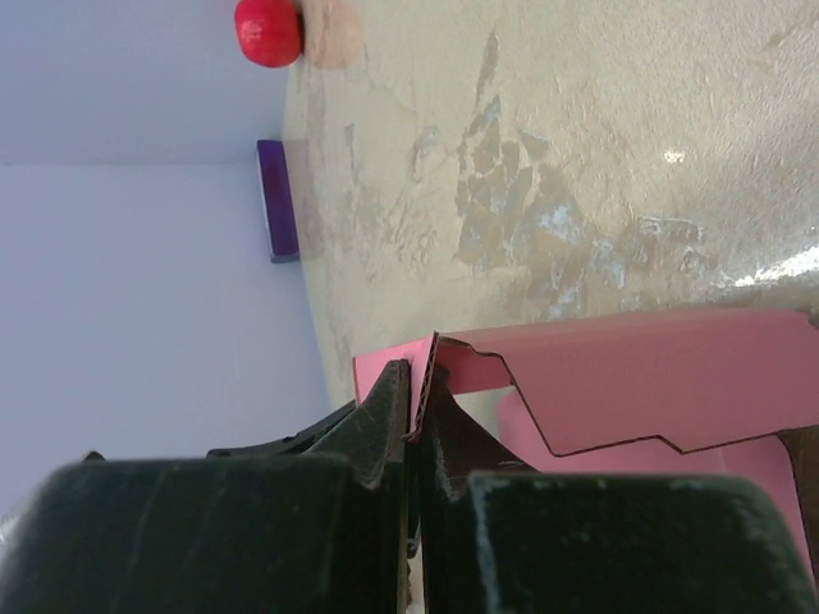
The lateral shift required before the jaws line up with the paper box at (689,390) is 6 cm to the right.
